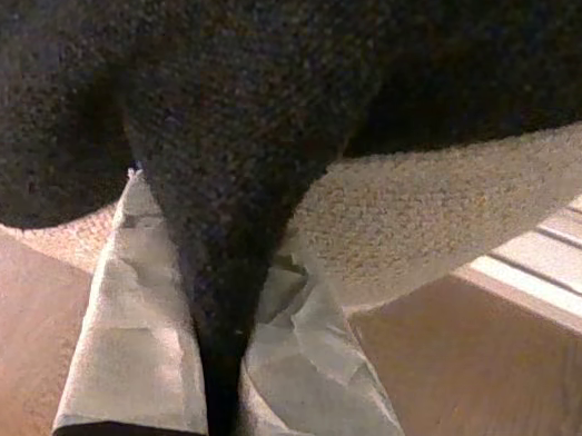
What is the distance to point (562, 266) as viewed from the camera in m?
0.76

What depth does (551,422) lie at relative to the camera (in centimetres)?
76.1

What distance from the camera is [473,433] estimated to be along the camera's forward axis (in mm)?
789

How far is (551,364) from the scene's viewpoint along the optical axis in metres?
0.78

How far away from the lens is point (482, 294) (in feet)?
2.71

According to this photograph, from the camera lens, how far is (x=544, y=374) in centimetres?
77.8
